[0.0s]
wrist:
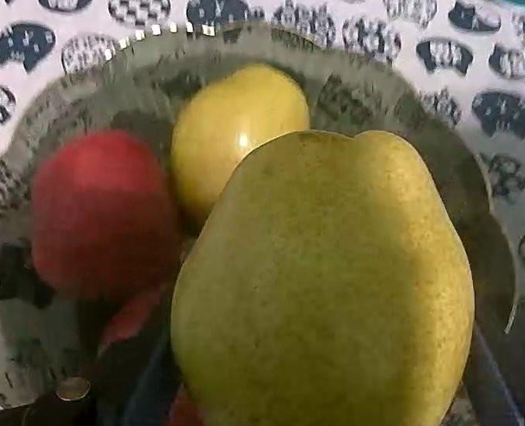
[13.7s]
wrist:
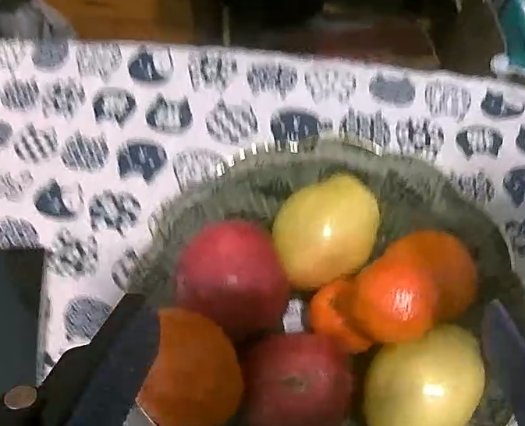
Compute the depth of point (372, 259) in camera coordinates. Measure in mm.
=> 330 mm
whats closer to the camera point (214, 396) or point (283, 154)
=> Point (214, 396)
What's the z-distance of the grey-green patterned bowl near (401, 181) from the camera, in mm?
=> 337 mm
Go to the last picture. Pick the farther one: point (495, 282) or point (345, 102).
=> Point (345, 102)
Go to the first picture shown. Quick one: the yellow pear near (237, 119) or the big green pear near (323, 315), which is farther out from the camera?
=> The yellow pear
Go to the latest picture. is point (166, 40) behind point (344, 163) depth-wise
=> Yes
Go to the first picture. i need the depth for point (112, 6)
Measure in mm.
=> 277 mm
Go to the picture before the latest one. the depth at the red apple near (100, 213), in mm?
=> 178 mm
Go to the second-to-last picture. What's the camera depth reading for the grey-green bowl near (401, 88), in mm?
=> 234 mm
